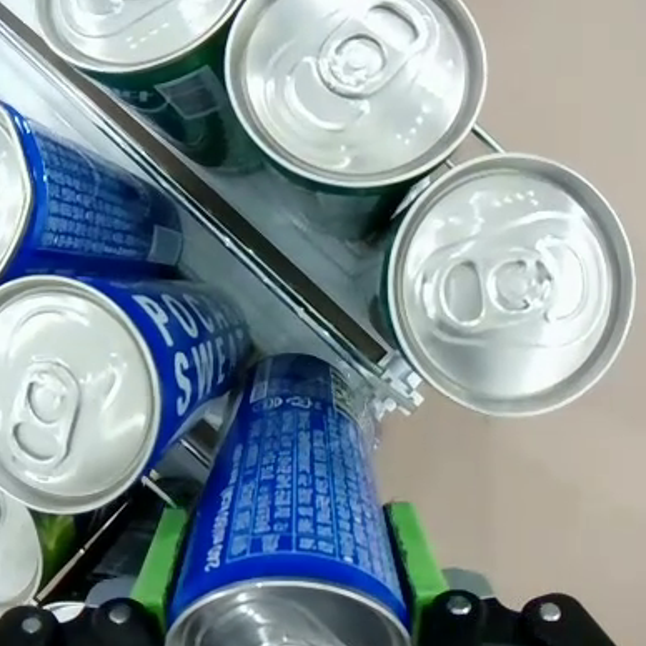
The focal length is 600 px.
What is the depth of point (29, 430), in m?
0.122
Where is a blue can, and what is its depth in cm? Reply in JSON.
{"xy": [84, 375], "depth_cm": 12.0}
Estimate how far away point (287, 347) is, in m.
0.248
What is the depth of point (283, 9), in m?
0.108
